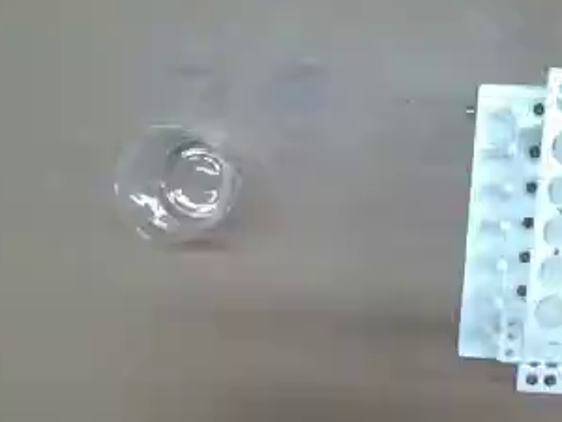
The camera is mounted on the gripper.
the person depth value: Can't see any person.
depth to the white rack: 48 cm.
